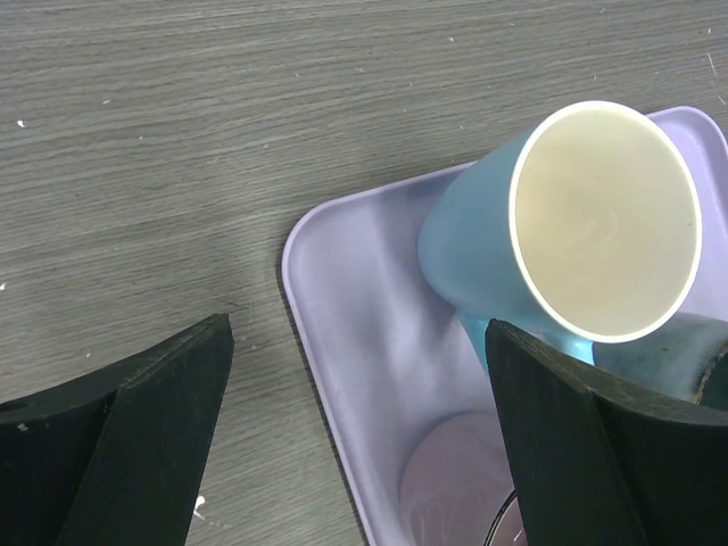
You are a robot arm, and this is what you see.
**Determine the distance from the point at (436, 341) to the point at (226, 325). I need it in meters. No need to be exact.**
That's roughly 0.13 m.

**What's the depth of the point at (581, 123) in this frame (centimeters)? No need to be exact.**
Maybe 16 cm.

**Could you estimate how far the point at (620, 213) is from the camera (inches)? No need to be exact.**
Close to 7 in.

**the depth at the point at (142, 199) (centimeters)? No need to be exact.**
It's 21 cm away.

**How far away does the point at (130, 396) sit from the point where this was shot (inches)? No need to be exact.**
The depth is 3 in.

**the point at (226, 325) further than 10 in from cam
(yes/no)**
No.

